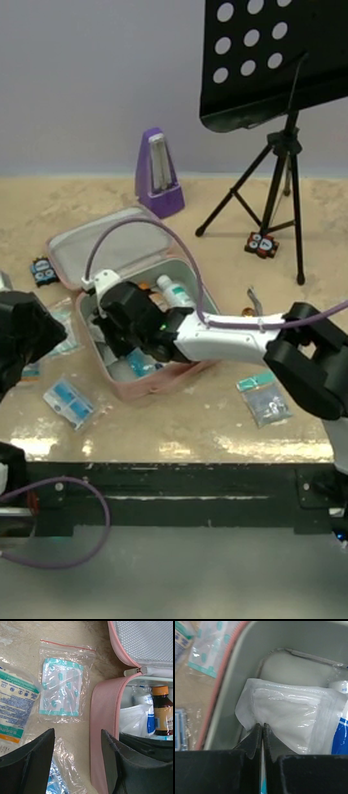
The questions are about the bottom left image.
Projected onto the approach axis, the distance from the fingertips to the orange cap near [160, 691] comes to 129 mm.
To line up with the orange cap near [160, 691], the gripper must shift right.
